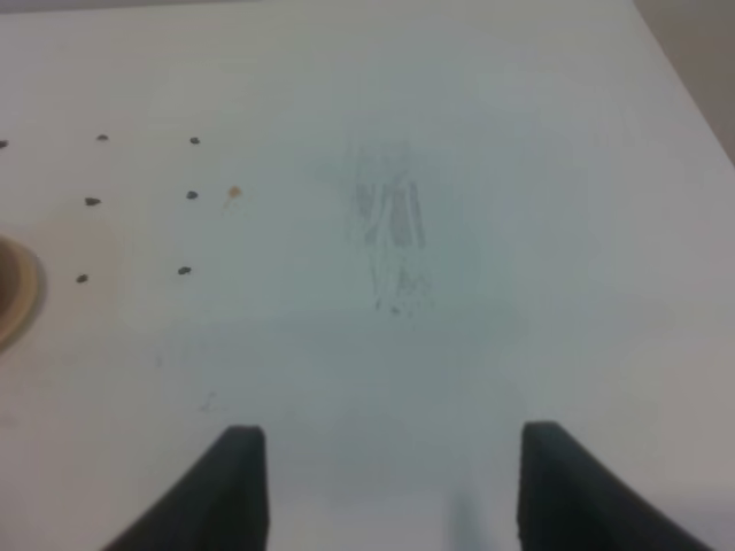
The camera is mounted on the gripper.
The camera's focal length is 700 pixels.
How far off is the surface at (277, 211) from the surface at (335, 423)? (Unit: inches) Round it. 7in
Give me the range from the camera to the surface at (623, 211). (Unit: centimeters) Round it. About 50cm.
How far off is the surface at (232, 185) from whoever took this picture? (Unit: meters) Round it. The surface at (232, 185) sits about 0.51m away.
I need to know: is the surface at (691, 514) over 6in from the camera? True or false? true
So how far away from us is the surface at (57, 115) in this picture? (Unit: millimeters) It's about 562mm away.
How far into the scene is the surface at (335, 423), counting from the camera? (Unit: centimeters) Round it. Roughly 39cm.
